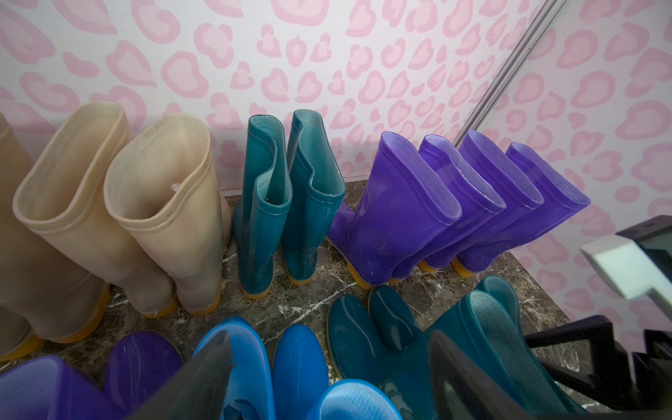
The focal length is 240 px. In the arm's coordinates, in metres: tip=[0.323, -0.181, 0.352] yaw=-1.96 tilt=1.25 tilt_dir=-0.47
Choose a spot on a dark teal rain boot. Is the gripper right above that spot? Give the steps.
Dark teal rain boot: at (318, 184)
Where the gripper would land: below the picture
Gap right in the picture ≈ 0.006 m
Gap up in the picture ≈ 0.175 m
Picture right, in the arm's axes = (cos(yaw), sin(yaw)) = (cos(-1.96), sin(-1.96)) = (-0.379, -0.925)
Picture up, in the arm's axes = (-sin(yaw), cos(yaw)) = (0.925, -0.379)
Move = gap right × picture right + gap up × picture up = 0.006 × (-0.379, -0.925) + 0.175 × (0.925, -0.379) = (0.160, -0.072) m
Goal = tip + move = (0.323, -0.181) + (0.160, -0.072) = (0.483, -0.253) m
Length of the move = √(0.160² + (-0.072)²) = 0.175 m
Lined up (within 0.02 m)? 0.175 ≥ 0.02, so no
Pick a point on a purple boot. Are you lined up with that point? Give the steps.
Purple boot: at (407, 209)
Where the gripper would land: below the picture
Gap right in the picture ≈ 0.141 m
Gap up in the picture ≈ 0.202 m
Picture right, in the arm's axes = (cos(yaw), sin(yaw)) = (cos(-1.96), sin(-1.96)) = (-0.379, -0.925)
Picture up, in the arm's axes = (-sin(yaw), cos(yaw)) = (0.925, -0.379)
Move = gap right × picture right + gap up × picture up = 0.141 × (-0.379, -0.925) + 0.202 × (0.925, -0.379) = (0.133, -0.207) m
Goal = tip + move = (0.323, -0.181) + (0.133, -0.207) = (0.456, -0.388) m
Length of the move = √(0.133² + (-0.207)²) = 0.246 m
Lined up (within 0.02 m)? 0.246 ≥ 0.02, so no
